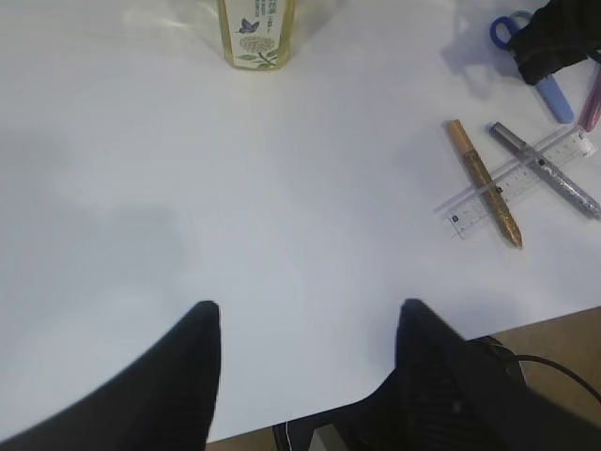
Query: Which of these two is further from the camera: point (323, 49), point (460, 363)?
Result: point (323, 49)
Query: Give me the range from the camera to the bottle.
Result: 0.36 metres
